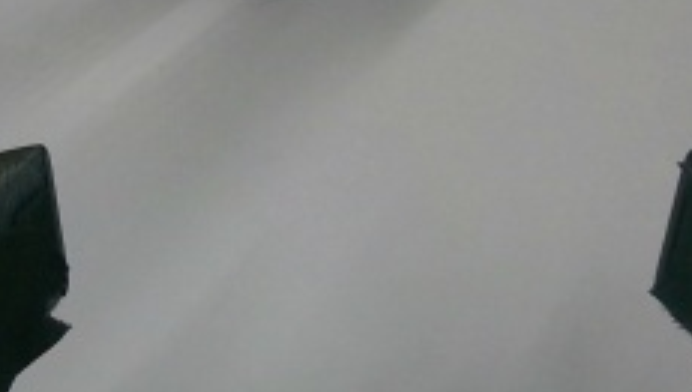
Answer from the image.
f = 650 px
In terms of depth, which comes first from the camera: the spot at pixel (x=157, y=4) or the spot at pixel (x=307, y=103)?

the spot at pixel (x=307, y=103)

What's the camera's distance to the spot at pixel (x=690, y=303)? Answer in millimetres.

approx. 90 mm

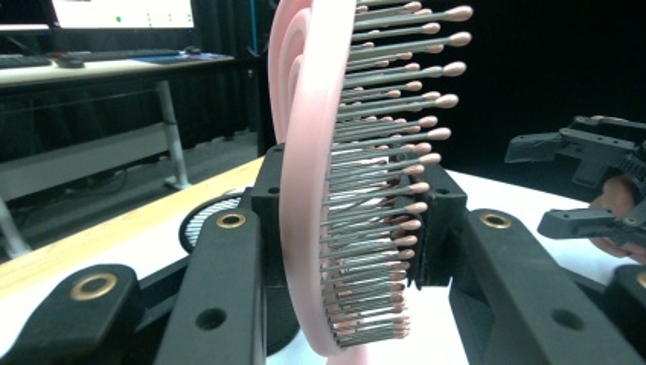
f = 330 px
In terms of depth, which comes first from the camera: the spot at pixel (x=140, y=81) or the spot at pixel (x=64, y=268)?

the spot at pixel (x=64, y=268)

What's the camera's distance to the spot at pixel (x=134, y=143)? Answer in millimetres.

approx. 1649 mm

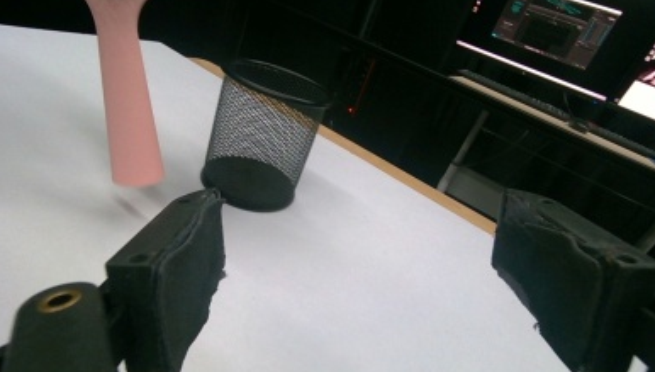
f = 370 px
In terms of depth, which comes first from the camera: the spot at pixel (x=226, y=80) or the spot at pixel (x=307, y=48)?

the spot at pixel (x=226, y=80)

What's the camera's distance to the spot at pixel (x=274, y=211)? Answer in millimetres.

approx. 305 mm

